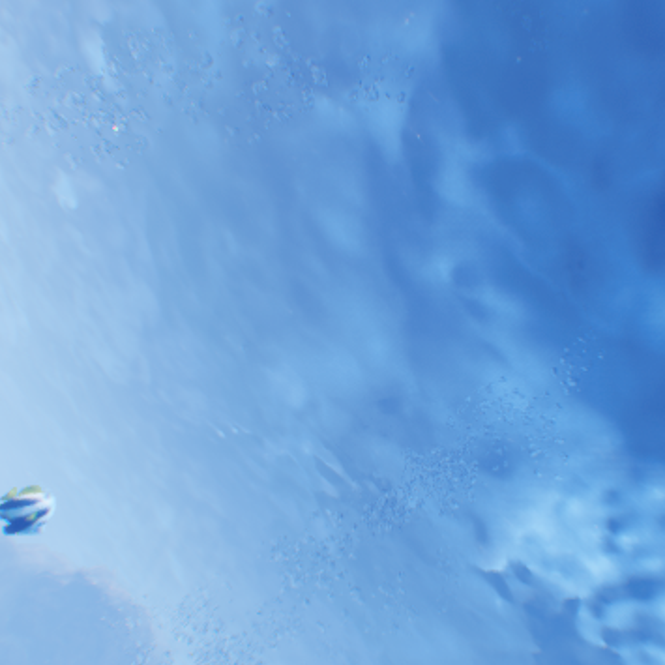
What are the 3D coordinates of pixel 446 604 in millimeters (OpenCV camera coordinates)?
(3204, 7550, 15807)

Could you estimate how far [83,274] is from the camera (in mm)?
26438

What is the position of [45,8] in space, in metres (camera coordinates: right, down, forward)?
(-8.44, -9.66, 20.08)

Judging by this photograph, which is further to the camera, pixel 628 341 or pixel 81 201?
pixel 81 201

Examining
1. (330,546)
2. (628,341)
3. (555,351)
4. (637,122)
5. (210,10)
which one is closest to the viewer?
(637,122)

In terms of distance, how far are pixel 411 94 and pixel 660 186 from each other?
4759 millimetres

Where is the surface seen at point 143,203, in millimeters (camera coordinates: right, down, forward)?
(-5803, -3975, 20157)

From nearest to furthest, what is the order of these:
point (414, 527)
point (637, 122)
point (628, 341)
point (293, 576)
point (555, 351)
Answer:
point (637, 122), point (628, 341), point (555, 351), point (414, 527), point (293, 576)

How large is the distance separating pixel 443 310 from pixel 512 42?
497 cm

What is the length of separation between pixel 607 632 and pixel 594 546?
2249 mm

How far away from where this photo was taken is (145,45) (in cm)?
1683

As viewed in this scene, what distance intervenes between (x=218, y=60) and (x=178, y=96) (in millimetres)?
2171

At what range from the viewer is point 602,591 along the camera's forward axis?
11544 mm

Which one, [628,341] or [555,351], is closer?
[628,341]

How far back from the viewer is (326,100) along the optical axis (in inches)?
497

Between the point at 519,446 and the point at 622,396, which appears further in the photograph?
the point at 519,446

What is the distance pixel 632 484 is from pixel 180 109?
1416 cm

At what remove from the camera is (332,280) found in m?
14.5

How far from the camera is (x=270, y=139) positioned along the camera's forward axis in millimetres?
14391

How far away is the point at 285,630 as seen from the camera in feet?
82.8

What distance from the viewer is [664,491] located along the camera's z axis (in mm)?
9751

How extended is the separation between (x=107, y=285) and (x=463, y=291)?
17.5 m

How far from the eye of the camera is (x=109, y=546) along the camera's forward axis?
43160 millimetres
